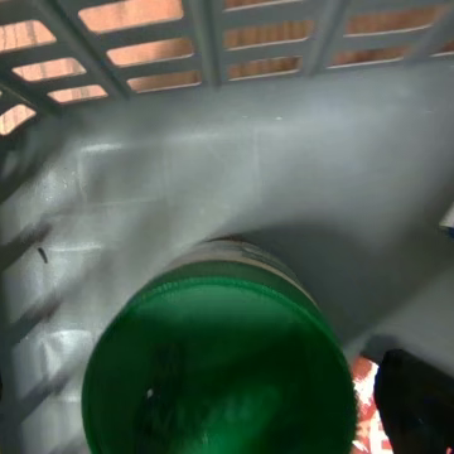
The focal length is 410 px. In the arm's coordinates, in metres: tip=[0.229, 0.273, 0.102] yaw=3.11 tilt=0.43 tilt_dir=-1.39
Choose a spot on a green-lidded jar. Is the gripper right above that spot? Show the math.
Green-lidded jar: pixel (220, 377)
Spot straight below the gripper: (180, 372)
Error right in the picture ≈ 0.010 m
Error up in the picture ≈ -0.001 m
Picture right, in the arm's axes = (cos(yaw), sin(yaw)) = (cos(3.11), sin(3.11)) = (-1.000, 0.032)
Picture up, in the arm's axes = (-sin(yaw), cos(yaw)) = (-0.032, -1.000)
Move = error right * picture right + error up * picture up = 0.010 * (-1.000, 0.032) + (-0.001) * (-0.032, -1.000) = (-0.010, 0.001) m
New position = tip + move = (0.229, 0.273) + (-0.010, 0.001) = (0.219, 0.274) m
Length of the move = sqrt((-0.010)^2 + 0.001^2) = 0.010 m
Lined up (within 0.02 m)? 0.010 < 0.02, so yes
